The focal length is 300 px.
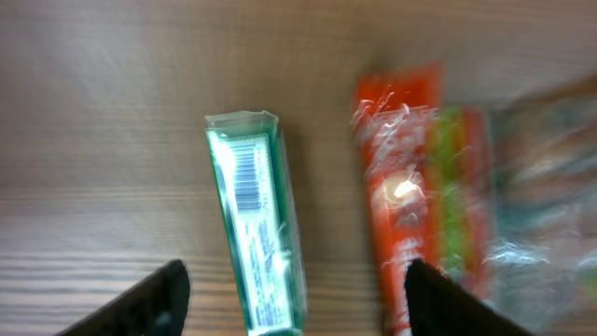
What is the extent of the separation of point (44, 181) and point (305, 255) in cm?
12.3

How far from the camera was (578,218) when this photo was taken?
124 millimetres

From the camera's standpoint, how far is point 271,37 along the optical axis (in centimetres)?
12.6

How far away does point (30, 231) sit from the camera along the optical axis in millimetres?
135

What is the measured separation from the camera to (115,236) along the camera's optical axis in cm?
14.0

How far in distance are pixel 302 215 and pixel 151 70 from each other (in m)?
0.092

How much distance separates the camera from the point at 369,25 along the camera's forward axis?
129 millimetres

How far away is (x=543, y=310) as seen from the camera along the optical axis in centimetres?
14.5

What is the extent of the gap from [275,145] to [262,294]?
0.194ft

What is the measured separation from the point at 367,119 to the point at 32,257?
6.53 inches

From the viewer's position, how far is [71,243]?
0.455ft

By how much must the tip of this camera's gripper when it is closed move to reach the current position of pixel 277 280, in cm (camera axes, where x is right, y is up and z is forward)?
(-0.8, -1.0, 2.3)

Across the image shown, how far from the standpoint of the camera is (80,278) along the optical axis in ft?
0.471

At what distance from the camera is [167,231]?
0.143 meters

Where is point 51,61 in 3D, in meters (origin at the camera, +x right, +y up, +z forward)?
(-0.098, 0.043, 0.119)

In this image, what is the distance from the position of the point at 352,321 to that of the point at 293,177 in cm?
9.2

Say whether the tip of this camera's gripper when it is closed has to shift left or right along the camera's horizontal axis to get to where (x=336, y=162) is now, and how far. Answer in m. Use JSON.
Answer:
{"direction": "right", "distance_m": 0.018}

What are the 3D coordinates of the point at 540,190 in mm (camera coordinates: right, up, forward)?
(101, -9, 125)

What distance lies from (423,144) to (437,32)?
0.050m

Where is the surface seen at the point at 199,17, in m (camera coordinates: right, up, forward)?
(-0.040, 0.061, 0.121)

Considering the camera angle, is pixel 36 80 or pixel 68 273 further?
pixel 68 273

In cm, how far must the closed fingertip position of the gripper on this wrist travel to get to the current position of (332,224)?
6.0

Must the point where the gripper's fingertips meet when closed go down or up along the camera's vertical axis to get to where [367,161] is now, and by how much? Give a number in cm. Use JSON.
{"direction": "up", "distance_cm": 3.7}
